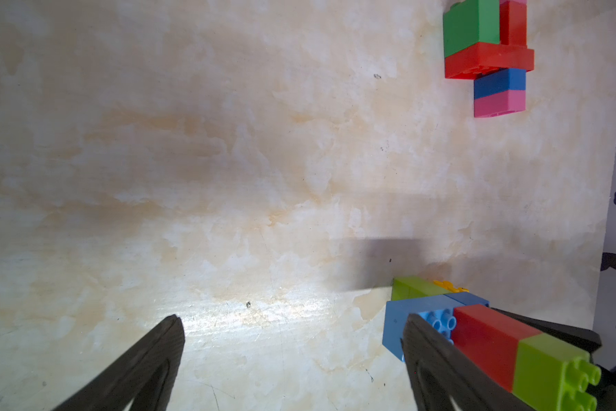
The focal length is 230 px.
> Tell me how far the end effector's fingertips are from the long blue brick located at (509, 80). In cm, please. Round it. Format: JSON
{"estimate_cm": 30}
